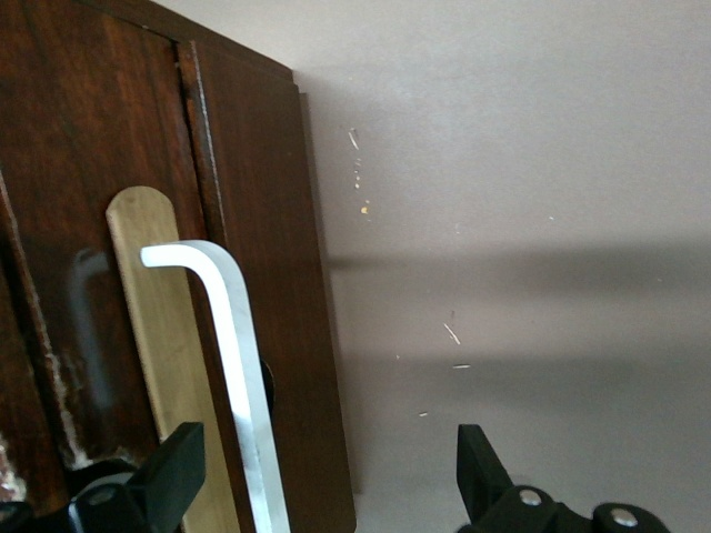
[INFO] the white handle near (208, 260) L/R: Left
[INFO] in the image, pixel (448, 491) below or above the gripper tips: Below
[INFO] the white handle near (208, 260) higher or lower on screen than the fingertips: Higher
